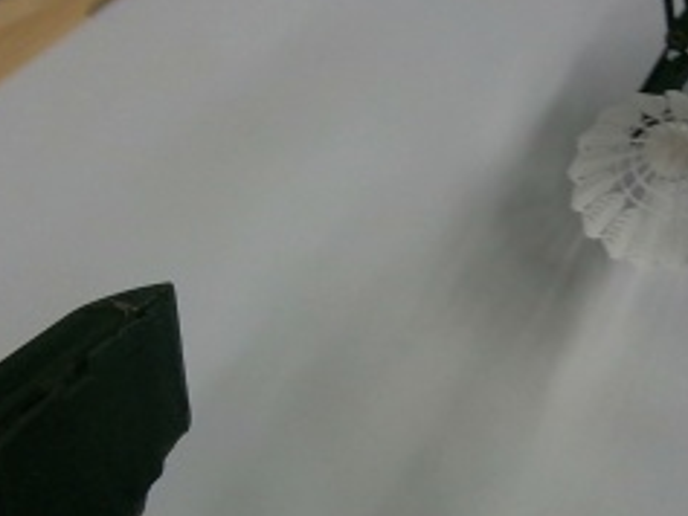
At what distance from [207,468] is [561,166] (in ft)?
0.80

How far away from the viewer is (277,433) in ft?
0.91

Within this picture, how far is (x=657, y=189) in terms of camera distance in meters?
0.25

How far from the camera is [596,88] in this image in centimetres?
38.4

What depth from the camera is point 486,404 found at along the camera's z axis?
276 millimetres

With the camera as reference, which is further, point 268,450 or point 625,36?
point 625,36

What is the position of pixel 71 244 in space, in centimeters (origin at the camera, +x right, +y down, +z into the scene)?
(-13.6, -0.6, 34.1)

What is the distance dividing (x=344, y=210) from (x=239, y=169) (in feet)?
0.21

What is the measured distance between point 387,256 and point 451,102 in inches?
4.66

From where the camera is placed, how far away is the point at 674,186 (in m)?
0.25

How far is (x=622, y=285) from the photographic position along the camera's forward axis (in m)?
0.30

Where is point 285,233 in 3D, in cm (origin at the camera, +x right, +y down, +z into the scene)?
(-2.9, -1.2, 33.6)

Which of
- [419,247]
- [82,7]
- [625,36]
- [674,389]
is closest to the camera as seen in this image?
[674,389]

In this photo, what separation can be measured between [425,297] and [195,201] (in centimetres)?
13.5

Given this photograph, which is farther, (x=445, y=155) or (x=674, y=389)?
(x=445, y=155)

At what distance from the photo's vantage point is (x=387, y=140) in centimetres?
36.8

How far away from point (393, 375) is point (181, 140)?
7.40 inches

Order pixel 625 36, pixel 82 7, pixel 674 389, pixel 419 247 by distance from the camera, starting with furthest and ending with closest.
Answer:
pixel 82 7, pixel 625 36, pixel 419 247, pixel 674 389

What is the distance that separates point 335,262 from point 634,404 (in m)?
0.16

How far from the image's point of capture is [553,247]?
1.050 ft

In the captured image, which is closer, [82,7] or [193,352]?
[193,352]

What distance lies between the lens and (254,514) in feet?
0.84

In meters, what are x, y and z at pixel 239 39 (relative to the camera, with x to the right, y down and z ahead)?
(-0.065, -0.141, 0.425)
